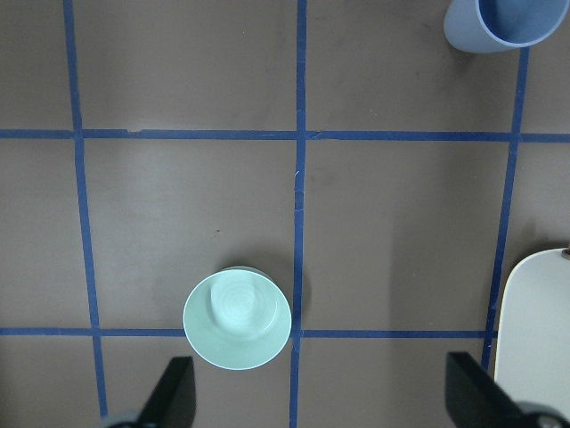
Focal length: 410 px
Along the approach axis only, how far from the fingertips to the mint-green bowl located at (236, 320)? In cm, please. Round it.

33

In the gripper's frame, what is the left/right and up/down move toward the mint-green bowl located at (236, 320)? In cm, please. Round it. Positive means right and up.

-7, -10

